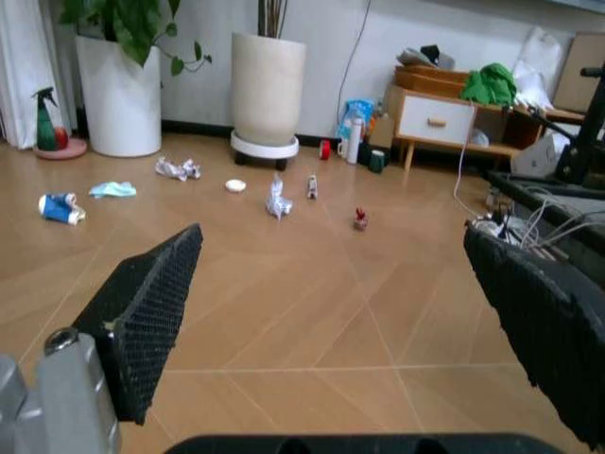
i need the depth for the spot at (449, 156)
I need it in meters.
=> 2.33
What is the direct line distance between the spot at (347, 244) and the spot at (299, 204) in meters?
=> 0.31
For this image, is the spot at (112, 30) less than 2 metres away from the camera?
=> yep
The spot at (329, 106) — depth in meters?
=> 2.05
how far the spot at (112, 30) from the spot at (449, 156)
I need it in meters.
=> 2.24
